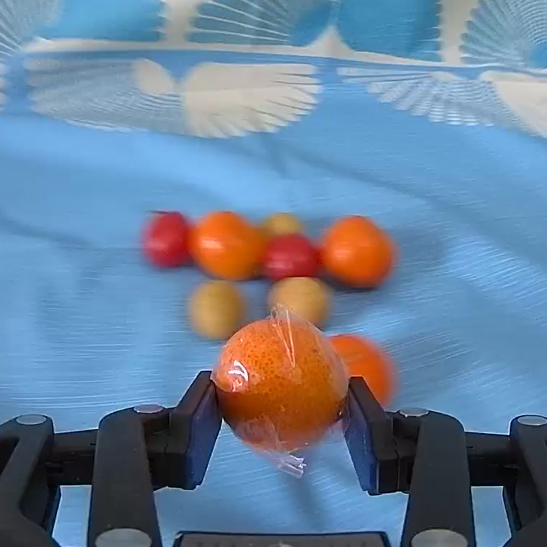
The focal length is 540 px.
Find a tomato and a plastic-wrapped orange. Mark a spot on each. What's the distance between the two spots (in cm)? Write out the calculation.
Tomato: at (166, 231), depth ≈ 28.0 cm
Plastic-wrapped orange: at (278, 374), depth ≈ 12.3 cm
Difference across the image ≈ 7.4 cm
Depth difference = 28.0 − 12.3 = 15.7 cm
Straight-line distance = √(difference across the image² + depth difference²) = √(7.4² + 15.7²) = 17.4 cm
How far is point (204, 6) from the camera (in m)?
0.432
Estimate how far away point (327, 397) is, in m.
0.125
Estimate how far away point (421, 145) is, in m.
0.388
